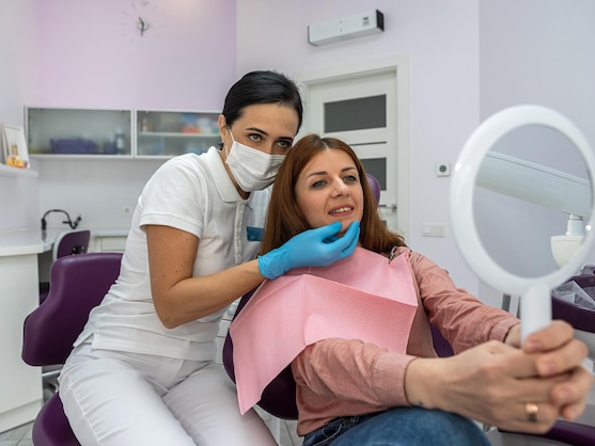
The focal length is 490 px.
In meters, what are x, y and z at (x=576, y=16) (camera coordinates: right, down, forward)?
(1.43, -1.06, 2.52)

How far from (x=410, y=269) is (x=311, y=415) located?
42cm

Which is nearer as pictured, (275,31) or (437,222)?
(437,222)

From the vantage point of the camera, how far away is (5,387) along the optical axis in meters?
2.44

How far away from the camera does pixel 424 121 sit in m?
3.82

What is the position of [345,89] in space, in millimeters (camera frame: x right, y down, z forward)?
(424, -1182, 4338)

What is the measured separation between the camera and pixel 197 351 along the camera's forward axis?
132cm

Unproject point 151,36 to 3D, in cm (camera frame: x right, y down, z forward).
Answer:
(-137, -174, 459)

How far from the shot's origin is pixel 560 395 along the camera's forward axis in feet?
1.80

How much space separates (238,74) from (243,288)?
4040 mm

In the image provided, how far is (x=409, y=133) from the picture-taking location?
12.8 feet

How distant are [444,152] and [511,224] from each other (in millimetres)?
2783

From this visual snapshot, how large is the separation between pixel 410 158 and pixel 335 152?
8.92 ft

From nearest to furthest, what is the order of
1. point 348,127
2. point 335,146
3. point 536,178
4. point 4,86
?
point 536,178, point 335,146, point 4,86, point 348,127

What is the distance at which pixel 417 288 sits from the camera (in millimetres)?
1200

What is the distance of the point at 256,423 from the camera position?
116 centimetres

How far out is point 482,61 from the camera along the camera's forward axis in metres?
3.47

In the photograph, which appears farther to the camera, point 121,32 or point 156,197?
point 121,32

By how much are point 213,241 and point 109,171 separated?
359cm

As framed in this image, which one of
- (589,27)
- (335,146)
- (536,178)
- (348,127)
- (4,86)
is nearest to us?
(536,178)

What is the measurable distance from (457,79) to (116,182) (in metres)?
3.09

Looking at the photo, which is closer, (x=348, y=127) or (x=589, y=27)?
(x=589, y=27)

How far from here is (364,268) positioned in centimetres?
124
